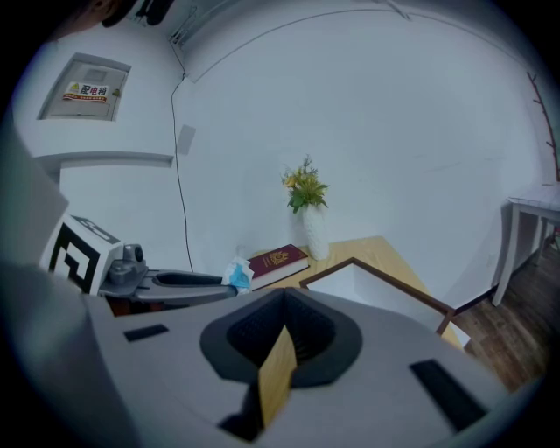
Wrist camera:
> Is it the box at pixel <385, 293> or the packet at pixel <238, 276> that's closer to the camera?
The packet.
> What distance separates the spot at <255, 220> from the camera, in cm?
63.8 cm.
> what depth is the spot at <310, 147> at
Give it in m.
0.495 m.
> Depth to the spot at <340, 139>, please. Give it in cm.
45.0 cm.
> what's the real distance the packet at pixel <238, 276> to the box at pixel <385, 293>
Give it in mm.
223 mm.
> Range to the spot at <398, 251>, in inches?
17.8 in.
